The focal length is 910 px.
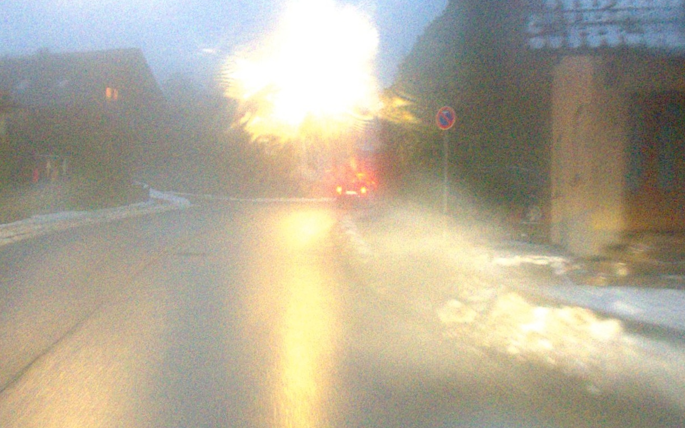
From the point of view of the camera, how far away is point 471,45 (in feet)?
90.7

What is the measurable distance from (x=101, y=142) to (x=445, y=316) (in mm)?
24189

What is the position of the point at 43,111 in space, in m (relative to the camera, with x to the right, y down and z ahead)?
(-11.29, -3.67, 33.60)

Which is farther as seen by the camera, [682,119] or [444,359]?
[682,119]

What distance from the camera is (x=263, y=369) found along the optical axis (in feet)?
24.4

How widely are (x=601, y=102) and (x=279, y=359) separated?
8.09 metres

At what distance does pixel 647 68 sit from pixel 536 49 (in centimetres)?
275

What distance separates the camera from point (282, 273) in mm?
14324

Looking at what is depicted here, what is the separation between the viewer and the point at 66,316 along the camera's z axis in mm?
9444

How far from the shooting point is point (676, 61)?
13.7m

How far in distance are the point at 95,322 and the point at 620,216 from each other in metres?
8.16

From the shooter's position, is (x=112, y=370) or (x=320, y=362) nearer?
(x=112, y=370)

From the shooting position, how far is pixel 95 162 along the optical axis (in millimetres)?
30547

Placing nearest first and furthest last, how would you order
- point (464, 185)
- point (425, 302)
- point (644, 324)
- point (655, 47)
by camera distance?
point (644, 324) → point (425, 302) → point (655, 47) → point (464, 185)

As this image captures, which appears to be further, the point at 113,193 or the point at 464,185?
the point at 113,193

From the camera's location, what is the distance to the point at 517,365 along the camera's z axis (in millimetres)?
7919

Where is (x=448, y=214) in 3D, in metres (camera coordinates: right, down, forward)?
(2.02, 0.00, 17.62)

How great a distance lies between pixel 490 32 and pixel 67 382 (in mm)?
22617

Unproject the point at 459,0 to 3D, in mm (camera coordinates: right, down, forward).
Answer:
(3625, -6318, 28294)

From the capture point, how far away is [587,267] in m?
13.8

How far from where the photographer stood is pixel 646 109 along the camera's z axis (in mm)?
14012

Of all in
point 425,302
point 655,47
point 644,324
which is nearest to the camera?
point 644,324

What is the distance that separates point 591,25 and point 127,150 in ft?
82.4
